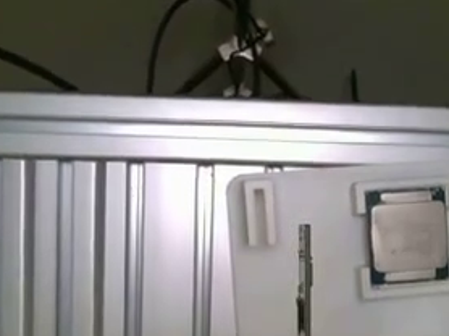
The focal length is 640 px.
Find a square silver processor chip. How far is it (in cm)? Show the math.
Location: (407, 220)
Opposite edges: (404, 191), (411, 282)
Size in pixels = sqrt((411 - 404)**2 + (282 - 191)**2) = 91 px
Physical size ~ 5.0 cm
Distance from the camera = focal length * physical size / size in pixels = 640 * 5.0 / 91 = 35.2 cm
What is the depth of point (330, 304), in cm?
36.4
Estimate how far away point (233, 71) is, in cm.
84.8
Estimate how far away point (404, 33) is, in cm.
122.6
